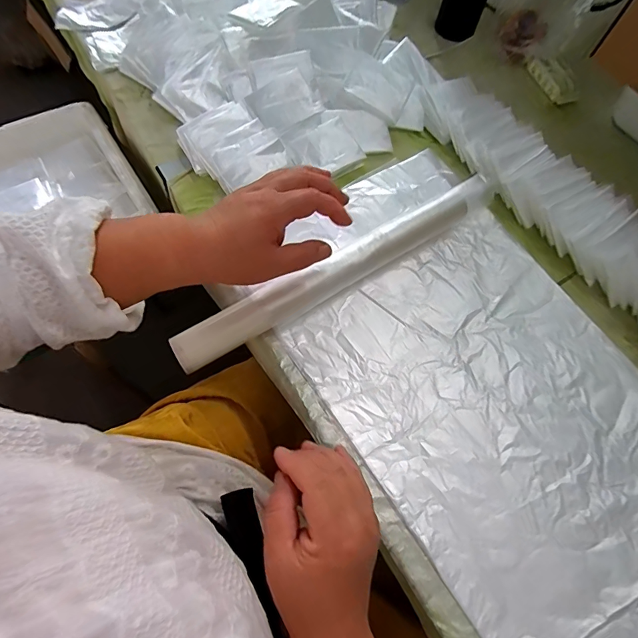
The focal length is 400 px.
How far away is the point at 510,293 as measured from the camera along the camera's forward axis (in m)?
0.47

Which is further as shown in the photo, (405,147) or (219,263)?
(405,147)

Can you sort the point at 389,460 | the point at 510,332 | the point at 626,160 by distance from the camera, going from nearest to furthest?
1. the point at 389,460
2. the point at 510,332
3. the point at 626,160

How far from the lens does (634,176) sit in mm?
600

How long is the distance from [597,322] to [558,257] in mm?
90

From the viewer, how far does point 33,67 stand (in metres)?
1.43

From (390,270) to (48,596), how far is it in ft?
1.31

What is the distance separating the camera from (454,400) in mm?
418

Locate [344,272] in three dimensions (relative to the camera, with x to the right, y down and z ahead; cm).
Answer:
(2.7, -5.0, 43.6)

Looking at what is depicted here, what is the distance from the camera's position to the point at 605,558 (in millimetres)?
369

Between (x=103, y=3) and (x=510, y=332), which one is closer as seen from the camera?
(x=510, y=332)

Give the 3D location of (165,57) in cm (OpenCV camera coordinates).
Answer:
(-20.7, -35.2, 54.5)

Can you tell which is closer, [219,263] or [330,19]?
[219,263]

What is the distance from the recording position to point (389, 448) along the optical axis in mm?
395

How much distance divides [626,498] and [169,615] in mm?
416

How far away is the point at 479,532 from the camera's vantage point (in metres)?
0.37

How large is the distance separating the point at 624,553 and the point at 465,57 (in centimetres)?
66.9

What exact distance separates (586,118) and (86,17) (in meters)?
0.78

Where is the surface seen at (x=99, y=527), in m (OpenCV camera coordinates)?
(-0.119, 0.113, 0.220)

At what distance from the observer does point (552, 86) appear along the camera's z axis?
0.60m

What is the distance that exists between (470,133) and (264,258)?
1.188ft

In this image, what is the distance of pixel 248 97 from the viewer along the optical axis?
53.0cm

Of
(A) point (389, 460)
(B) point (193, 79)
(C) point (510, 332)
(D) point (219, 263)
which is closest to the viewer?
(D) point (219, 263)
